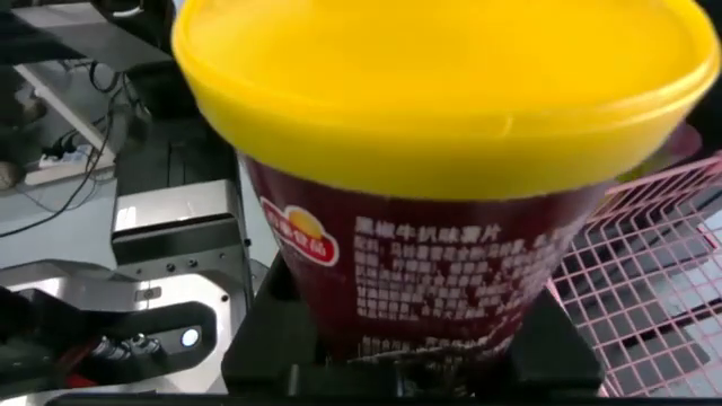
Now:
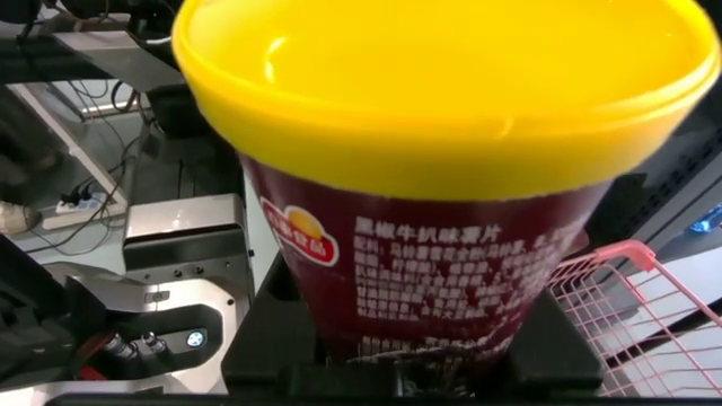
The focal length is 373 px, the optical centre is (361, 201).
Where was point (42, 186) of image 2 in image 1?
[23, 140]
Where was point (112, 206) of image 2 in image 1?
[98, 159]
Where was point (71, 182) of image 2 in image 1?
[53, 133]
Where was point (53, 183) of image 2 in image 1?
[34, 135]
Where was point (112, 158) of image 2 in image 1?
[97, 108]
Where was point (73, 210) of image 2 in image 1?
[57, 164]
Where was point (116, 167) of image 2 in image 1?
[102, 118]
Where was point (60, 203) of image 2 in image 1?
[43, 157]
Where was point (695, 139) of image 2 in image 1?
out of view
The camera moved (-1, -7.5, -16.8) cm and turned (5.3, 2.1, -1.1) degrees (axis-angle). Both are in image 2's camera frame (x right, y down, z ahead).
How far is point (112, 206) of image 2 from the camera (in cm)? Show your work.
Match in image 1: (98, 159)
Lens distortion: small
Without the rotation = (98, 159) rotated by (-5.3, -2.1, 1.1) degrees = (79, 188)
Disparity in x = 79 − 112 = -33 px
Pixels from centre = 79 − 361 = -282 px
Depth = (focal length × move right − pixels from centre × move ahead) / disparity = (373 × (-1) − (-282) × (-16.8)) / (-33) = (-373 − 4737.6) / (-33) = -5110.6 / (-33) = 154.9 cm
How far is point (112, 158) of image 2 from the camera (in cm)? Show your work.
Match in image 1: (97, 108)
Lens distortion: small
Without the rotation = (97, 108) rotated by (-5.3, -2.1, 1.1) degrees = (83, 137)
Disparity in x = 83 − 112 = -29 px
Pixels from centre = 83 − 361 = -278 px
Depth = (focal length × move right − pixels from centre × move ahead) / disparity = (373 × (-1) − (-278) × (-16.8)) / (-29) = (-373 − 4670.4) / (-29) = -5043.4 / (-29) = 173.9 cm
